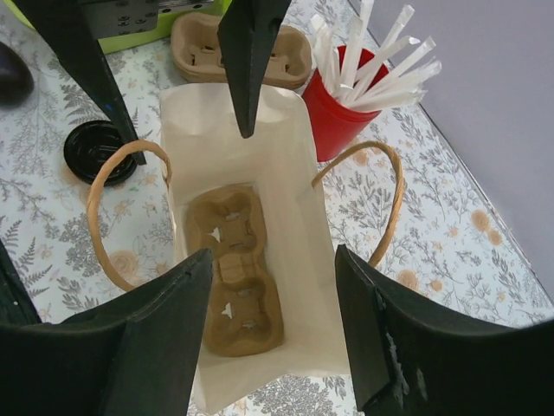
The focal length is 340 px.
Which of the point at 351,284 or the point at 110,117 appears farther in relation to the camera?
the point at 110,117

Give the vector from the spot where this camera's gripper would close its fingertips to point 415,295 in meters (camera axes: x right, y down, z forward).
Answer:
(0.039, 0.004, -0.056)

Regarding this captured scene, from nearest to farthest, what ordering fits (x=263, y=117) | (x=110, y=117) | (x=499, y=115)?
(x=110, y=117), (x=263, y=117), (x=499, y=115)

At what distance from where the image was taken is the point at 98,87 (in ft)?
0.54

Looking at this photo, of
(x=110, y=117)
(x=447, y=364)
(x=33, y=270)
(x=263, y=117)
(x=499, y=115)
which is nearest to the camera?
(x=447, y=364)

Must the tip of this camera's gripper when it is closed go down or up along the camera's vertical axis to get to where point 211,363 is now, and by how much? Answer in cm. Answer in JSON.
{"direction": "down", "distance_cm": 16.2}

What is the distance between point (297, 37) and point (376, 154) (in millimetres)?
237

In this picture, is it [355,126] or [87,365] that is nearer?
[87,365]

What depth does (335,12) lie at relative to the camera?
667 millimetres

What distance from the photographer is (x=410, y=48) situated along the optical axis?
25.25 inches

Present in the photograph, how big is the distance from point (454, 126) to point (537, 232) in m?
0.24

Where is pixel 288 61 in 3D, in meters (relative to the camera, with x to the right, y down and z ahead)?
(0.019, -0.254, 0.572)

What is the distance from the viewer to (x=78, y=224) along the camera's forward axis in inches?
17.78

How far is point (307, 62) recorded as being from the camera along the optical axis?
53.9cm

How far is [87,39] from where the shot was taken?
14.5 cm

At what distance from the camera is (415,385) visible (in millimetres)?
65

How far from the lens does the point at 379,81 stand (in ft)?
1.51

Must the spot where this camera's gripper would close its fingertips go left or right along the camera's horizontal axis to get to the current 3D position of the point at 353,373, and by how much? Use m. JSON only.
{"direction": "right", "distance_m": 0.028}

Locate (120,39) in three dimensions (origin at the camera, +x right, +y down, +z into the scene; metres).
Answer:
(-0.231, -0.254, 0.497)

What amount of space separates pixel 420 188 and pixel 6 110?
0.65 m

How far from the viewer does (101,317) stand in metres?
0.07

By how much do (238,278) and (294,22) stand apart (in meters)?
0.49

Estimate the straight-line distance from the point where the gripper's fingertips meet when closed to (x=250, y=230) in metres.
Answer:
0.32

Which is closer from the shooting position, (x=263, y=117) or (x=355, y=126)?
(x=263, y=117)

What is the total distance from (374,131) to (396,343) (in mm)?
587

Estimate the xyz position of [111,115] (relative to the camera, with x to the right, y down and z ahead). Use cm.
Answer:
(-8.9, -5.1, 18.0)

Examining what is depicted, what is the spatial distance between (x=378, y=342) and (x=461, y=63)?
64.1 centimetres
